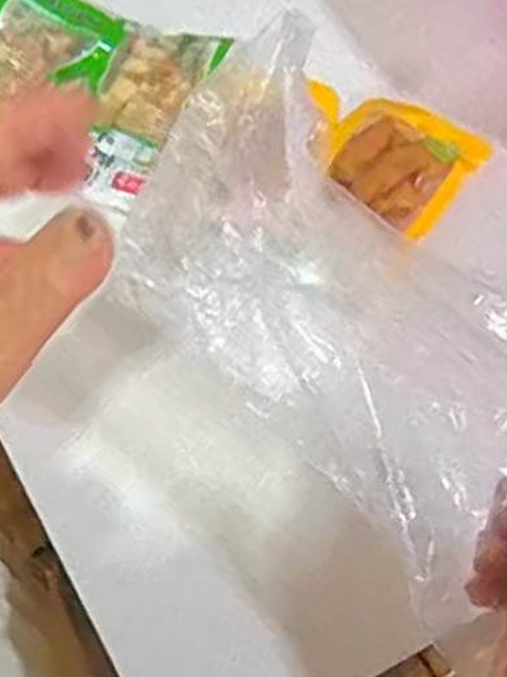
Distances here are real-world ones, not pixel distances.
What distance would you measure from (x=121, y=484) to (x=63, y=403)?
5.1 cm

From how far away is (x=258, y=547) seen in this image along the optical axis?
0.418 m

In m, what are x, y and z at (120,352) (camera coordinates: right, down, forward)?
(-0.067, 0.008, 0.463)

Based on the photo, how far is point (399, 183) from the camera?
505 millimetres

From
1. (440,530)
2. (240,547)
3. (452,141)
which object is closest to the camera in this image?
(440,530)

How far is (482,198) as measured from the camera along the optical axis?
51.3cm

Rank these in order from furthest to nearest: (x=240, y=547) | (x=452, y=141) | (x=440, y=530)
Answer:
1. (x=452, y=141)
2. (x=240, y=547)
3. (x=440, y=530)

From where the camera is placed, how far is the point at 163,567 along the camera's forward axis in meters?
0.419

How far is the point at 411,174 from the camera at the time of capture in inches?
20.06

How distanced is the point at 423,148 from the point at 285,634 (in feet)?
0.917

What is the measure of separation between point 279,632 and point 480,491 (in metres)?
0.129

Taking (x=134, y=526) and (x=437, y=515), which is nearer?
(x=437, y=515)

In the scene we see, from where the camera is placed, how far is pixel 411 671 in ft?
1.330

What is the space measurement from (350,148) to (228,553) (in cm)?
24.2

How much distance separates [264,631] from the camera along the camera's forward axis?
0.400 m

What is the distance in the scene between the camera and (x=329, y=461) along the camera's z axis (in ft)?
1.109

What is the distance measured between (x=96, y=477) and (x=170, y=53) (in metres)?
0.259

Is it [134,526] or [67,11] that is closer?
[134,526]

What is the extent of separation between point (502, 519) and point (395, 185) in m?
0.234

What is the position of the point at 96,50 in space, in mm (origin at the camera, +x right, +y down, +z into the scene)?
(-88, -160, 543)

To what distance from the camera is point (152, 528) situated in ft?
1.404

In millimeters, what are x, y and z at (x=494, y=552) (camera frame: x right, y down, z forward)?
(89, 79, 324)

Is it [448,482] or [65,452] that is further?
[65,452]
